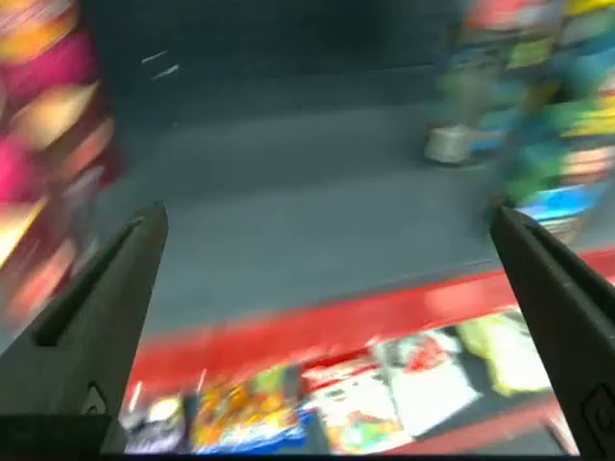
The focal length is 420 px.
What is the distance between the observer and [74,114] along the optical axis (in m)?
0.362

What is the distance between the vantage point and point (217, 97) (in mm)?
502

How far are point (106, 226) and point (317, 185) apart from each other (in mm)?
203

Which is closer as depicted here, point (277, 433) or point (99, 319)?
point (99, 319)

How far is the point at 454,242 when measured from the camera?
0.375 m

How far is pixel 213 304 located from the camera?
12.19 inches

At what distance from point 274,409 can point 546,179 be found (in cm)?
50.0

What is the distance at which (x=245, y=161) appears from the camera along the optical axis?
45.7cm

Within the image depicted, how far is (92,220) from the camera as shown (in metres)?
0.375

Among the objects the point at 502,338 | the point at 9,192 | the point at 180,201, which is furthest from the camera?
the point at 502,338

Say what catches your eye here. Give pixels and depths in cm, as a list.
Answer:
- green-black can [557, 141]: 31.4 cm

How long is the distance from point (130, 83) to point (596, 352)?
496mm

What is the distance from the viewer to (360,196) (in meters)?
0.421

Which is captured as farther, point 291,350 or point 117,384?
point 291,350

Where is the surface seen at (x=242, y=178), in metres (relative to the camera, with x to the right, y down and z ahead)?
(-0.067, -0.053, 0.434)

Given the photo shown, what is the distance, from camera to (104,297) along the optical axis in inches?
3.35

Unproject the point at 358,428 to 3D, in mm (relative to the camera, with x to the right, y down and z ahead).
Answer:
(78, 305, 641)

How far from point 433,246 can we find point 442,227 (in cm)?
3.0
